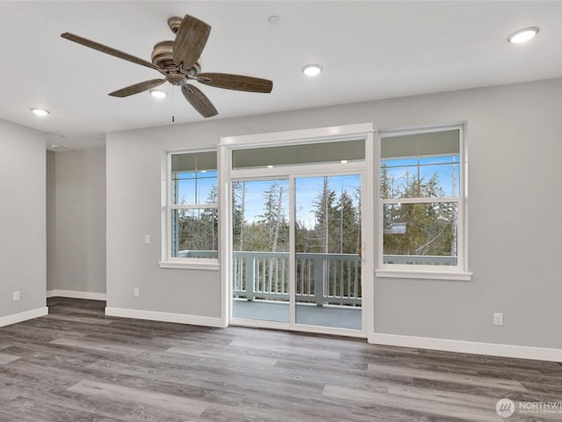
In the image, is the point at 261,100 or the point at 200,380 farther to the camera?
the point at 261,100

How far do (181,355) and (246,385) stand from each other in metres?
0.92

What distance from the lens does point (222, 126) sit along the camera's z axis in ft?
13.5

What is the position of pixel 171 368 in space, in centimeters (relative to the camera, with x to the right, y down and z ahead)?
(-100, 142, 286)

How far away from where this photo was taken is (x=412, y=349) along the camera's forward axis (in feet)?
11.0

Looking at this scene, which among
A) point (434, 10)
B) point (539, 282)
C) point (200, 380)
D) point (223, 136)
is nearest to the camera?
point (434, 10)

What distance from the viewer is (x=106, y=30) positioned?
86.9 inches

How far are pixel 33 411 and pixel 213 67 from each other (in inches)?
116

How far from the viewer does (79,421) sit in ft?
6.83

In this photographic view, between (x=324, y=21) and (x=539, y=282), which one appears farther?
(x=539, y=282)

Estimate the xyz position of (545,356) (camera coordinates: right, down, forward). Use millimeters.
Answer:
(2471, 1358, 3073)

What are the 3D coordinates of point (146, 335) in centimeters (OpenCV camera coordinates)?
(-158, 146, 371)

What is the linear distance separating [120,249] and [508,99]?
4.99 meters

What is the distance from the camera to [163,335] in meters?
3.71

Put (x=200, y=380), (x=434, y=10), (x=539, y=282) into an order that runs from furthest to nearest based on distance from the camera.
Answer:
(x=539, y=282) > (x=200, y=380) > (x=434, y=10)

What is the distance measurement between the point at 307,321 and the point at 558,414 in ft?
7.46

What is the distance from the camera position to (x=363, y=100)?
11.7 ft

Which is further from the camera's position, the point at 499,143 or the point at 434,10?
the point at 499,143

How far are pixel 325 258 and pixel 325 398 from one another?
1.70 m

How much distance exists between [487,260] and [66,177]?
6.66 m

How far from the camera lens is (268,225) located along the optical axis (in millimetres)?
4079

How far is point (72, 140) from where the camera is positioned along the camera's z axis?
202 inches

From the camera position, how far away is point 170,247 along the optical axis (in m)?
4.43
